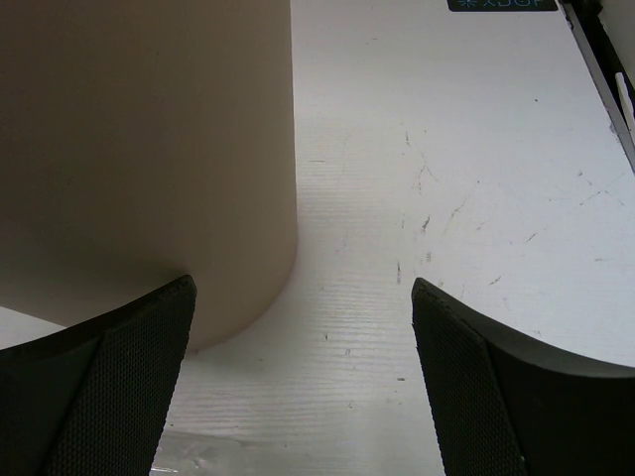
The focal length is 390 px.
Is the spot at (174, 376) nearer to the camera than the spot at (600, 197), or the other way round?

the spot at (174, 376)

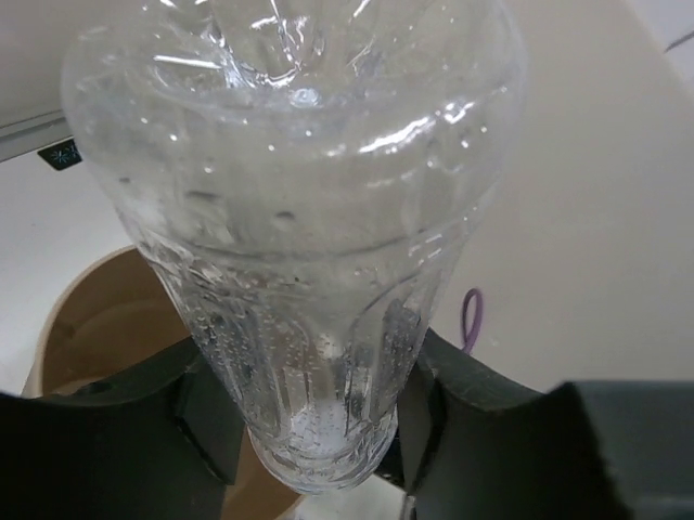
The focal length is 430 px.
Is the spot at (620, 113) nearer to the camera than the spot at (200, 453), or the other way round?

the spot at (200, 453)

